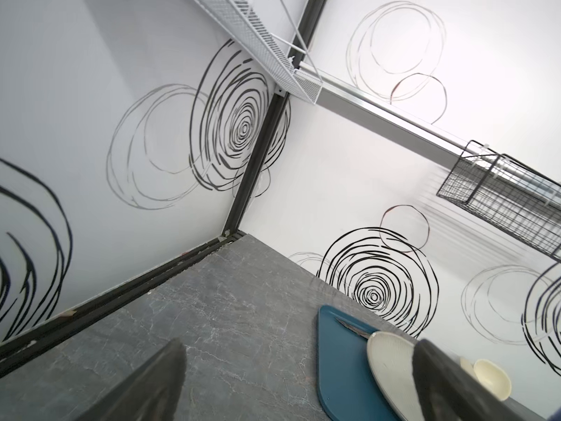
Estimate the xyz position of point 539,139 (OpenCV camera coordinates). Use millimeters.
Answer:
(547, -140, 450)

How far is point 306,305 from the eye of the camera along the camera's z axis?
0.49 m

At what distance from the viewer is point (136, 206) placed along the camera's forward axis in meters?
0.37

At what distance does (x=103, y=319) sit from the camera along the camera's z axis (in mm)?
303

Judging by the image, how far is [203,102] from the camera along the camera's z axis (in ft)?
1.29

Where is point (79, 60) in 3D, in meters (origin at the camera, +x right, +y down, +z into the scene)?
(-0.181, -0.127, 0.230)

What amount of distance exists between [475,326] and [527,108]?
1.591 ft

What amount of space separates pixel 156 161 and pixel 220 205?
9.68 inches

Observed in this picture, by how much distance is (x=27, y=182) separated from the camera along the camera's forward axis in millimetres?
240

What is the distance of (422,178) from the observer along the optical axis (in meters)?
0.55

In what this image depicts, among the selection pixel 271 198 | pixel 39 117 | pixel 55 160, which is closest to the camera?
pixel 39 117

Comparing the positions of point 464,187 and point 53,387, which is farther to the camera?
point 464,187

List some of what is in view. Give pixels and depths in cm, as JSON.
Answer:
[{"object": "teal tray", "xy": [340, 365], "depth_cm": 37.9}]

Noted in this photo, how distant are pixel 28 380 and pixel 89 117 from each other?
23.7 centimetres

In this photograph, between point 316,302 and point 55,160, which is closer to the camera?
point 55,160

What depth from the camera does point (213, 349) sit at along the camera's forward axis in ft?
1.06

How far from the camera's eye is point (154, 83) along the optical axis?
0.30m

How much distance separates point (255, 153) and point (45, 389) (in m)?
0.51
